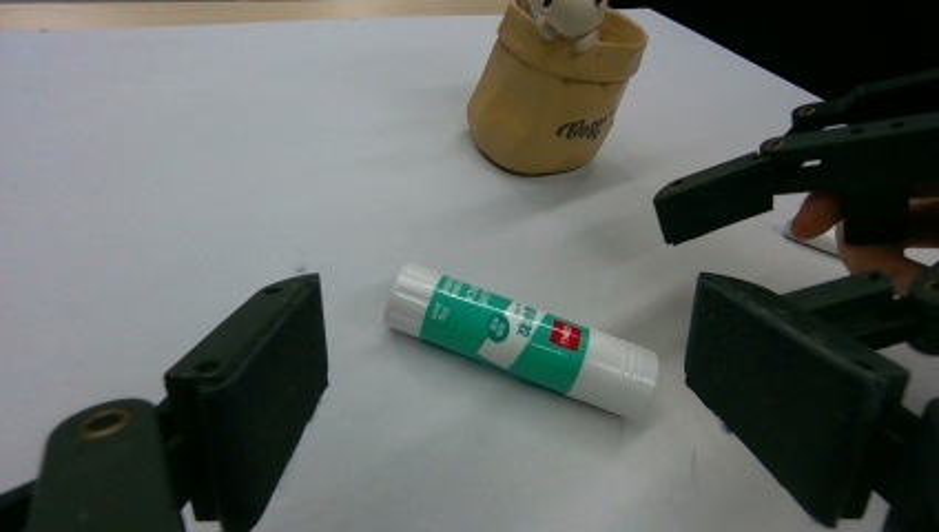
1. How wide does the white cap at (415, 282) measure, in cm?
1.3 cm
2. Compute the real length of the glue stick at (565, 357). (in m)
0.094 m
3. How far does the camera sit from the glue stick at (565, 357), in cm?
16.4 cm
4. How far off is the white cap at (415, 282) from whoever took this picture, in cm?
17.1 cm
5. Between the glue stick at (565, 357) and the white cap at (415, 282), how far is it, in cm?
5.8 cm
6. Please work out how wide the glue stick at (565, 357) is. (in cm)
2.2 cm
